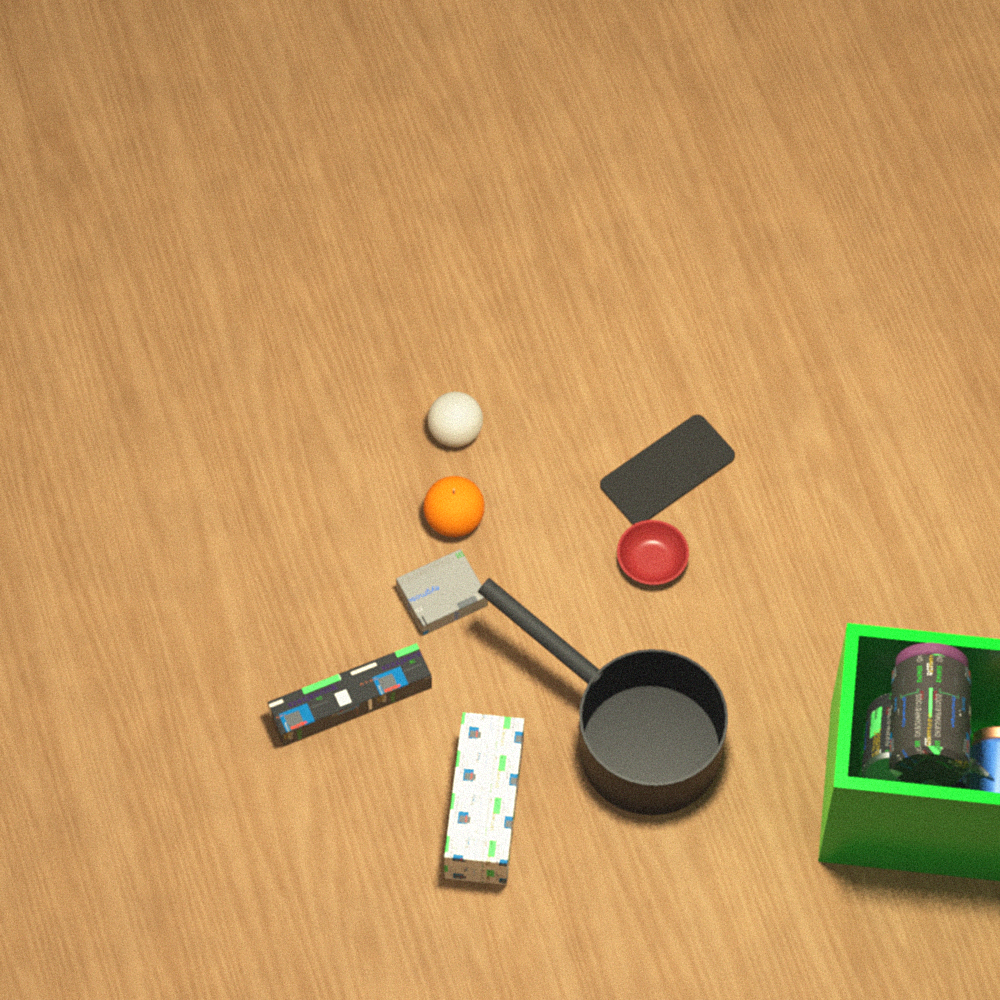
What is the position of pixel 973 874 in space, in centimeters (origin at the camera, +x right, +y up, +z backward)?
(54.0, -42.7, -431.9)

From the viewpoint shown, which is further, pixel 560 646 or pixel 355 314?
pixel 355 314

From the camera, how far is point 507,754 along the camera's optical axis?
432.6 centimetres

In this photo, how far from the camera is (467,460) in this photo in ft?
15.008

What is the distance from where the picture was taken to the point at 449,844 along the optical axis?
4.275 meters

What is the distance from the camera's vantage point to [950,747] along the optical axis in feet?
13.567

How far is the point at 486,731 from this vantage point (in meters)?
4.339

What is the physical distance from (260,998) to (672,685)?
60.6 centimetres

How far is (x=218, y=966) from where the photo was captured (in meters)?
4.278

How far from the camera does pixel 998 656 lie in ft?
13.890

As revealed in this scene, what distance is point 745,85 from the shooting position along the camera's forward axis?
4823mm

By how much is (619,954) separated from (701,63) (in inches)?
47.74

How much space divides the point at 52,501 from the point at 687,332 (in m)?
0.804

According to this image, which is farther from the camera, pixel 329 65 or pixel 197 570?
pixel 329 65

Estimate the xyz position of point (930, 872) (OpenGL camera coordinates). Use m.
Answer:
(0.492, -0.426, -4.329)

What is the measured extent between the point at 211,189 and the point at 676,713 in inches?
36.09

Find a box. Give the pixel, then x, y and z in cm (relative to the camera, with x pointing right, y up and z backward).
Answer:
(441, 592), at (-6.9, -10.9, -446.3)
